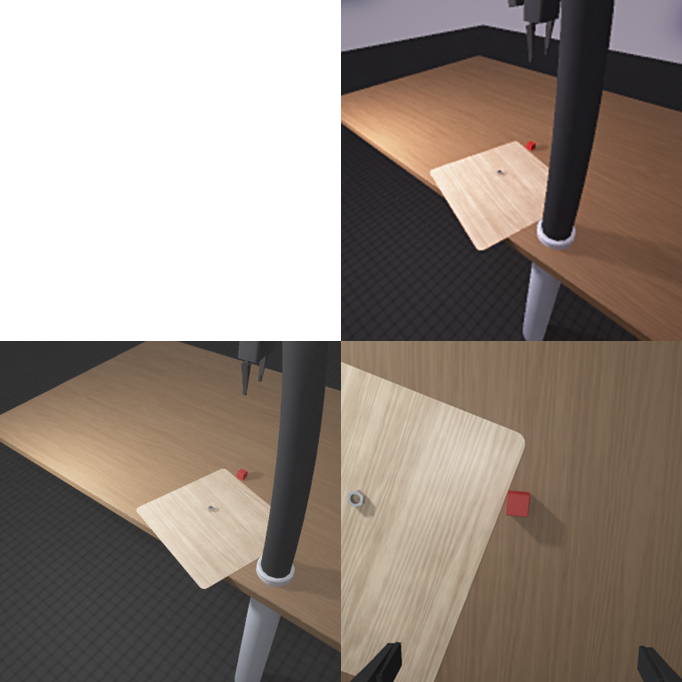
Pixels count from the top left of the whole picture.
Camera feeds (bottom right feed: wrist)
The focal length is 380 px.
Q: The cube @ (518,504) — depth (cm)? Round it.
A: 40
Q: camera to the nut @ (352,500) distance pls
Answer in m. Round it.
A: 0.42
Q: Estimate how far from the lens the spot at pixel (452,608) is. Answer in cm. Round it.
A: 44
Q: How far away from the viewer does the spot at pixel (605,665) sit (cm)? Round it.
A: 46
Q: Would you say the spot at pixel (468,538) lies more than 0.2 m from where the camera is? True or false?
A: true
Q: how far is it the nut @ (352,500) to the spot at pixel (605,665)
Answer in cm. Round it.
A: 35
